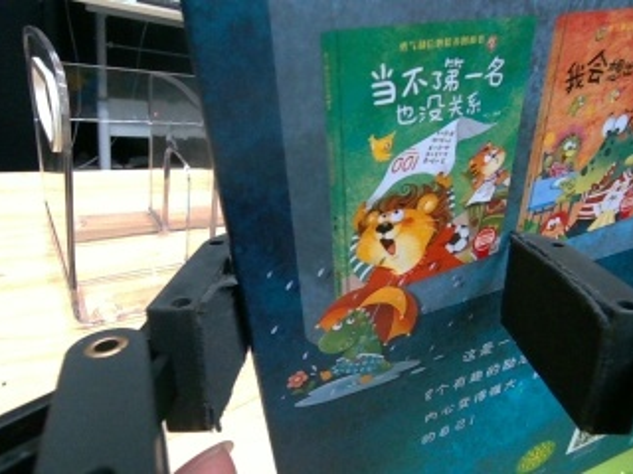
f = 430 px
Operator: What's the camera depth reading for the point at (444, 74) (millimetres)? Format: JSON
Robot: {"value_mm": 73}
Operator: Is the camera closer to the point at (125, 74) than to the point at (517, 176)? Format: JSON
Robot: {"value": false}
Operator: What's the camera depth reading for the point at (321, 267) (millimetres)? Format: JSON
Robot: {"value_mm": 80}
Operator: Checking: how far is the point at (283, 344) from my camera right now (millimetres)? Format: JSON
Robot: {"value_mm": 84}
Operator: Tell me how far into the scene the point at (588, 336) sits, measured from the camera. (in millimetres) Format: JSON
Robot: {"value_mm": 68}
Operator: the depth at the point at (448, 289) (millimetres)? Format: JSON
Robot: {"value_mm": 93}
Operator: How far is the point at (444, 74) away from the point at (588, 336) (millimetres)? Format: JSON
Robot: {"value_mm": 50}
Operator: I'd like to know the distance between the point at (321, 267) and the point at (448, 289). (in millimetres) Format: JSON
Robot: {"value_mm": 31}
